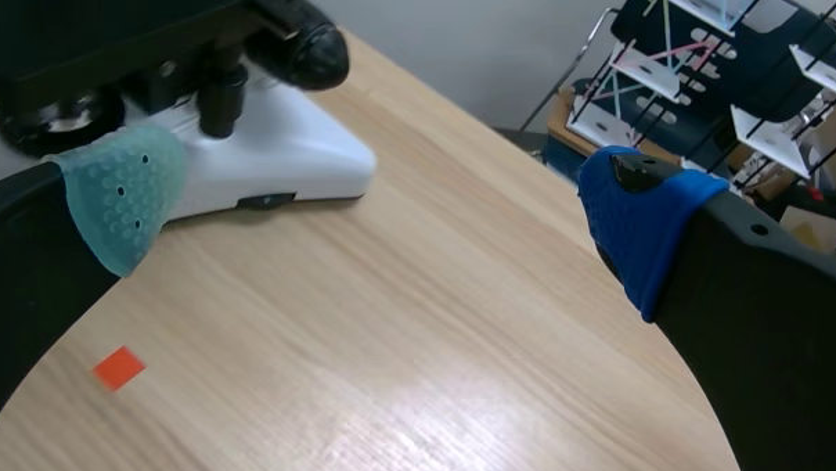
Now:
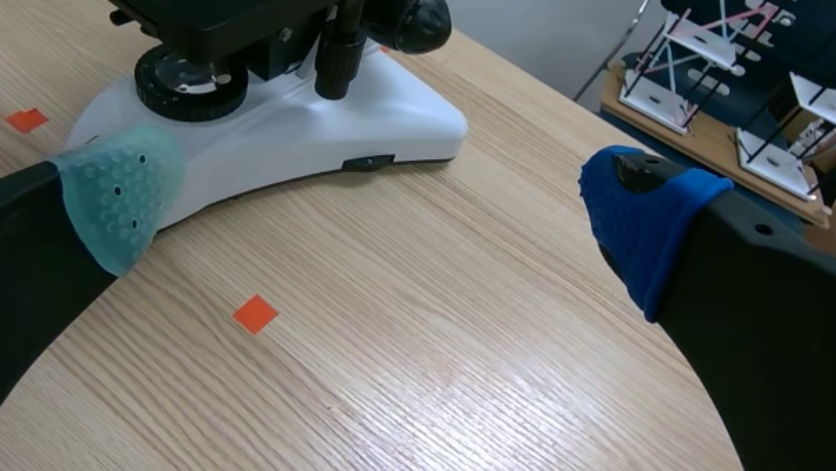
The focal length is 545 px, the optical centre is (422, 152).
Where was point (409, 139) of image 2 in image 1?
[311, 177]
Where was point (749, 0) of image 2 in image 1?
[694, 32]
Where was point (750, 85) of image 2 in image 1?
[695, 114]
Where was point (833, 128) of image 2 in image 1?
[772, 160]
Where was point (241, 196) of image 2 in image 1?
hidden
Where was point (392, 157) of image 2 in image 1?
[292, 195]
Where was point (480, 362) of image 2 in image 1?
[365, 419]
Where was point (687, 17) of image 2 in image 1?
[633, 47]
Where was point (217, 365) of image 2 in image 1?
[64, 428]
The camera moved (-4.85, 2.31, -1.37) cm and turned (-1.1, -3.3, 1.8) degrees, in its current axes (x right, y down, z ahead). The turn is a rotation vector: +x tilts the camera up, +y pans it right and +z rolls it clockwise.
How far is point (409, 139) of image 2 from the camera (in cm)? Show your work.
In image 1: (311, 177)
Lens distortion: small
Corrected for the turn = (311, 177) rotated by (1.1, 3.3, -1.8) degrees = (344, 169)
Shift in x = 344 - 409 = -65 px
Pixels from centre = 344 - 422 = -78 px
Depth = (focal length * move right - pixels from centre * move ahead) / shift = (545 * (-4.85) - (-78) * (-1.37)) / (-65) = (-2643.25 - 106.86) / (-65) = -2750.11 / (-65) = 42.3 cm
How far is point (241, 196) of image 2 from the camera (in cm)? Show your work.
In image 1: hidden, so can't triangulate
Estimated depth: about 38.1 cm
